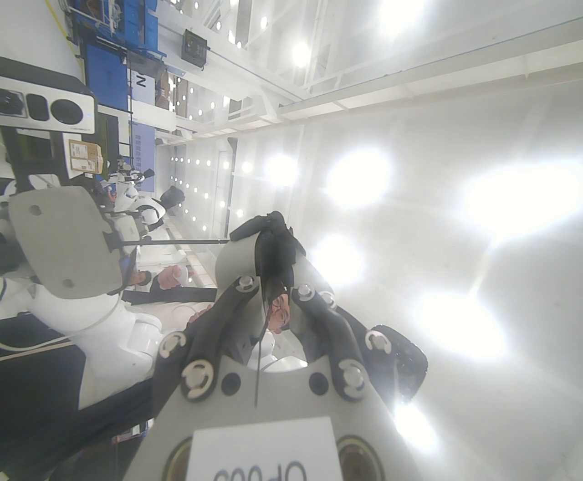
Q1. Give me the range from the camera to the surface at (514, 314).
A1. 1.67m

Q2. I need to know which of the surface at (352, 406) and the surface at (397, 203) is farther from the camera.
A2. the surface at (397, 203)

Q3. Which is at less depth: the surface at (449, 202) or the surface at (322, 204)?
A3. the surface at (449, 202)

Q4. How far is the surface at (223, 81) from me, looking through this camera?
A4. 3.23m

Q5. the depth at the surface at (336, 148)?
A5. 3.13m

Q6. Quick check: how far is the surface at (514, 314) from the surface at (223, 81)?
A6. 4.49m

